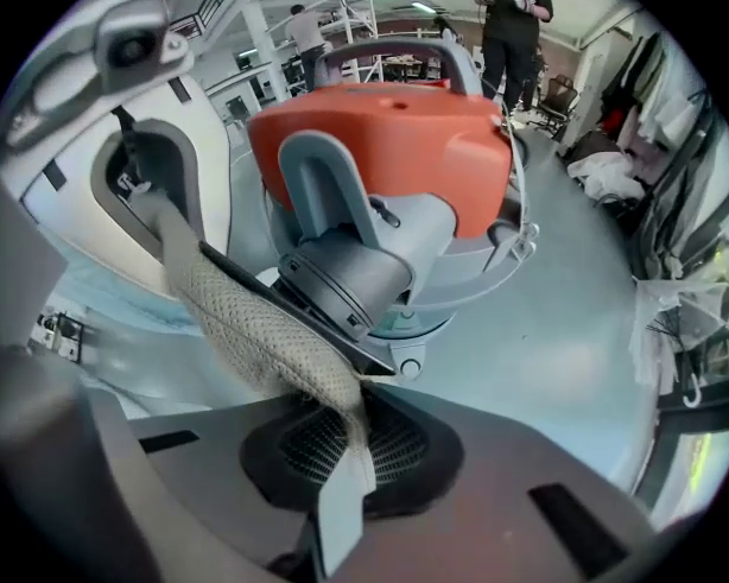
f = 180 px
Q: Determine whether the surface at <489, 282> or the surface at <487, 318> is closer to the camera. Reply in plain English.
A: The surface at <489, 282>.
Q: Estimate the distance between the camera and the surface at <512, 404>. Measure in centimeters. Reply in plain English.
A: That's 32.8 cm.
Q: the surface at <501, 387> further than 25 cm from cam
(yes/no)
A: yes
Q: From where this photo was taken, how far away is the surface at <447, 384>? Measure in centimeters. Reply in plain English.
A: I'd say 37.6 cm.
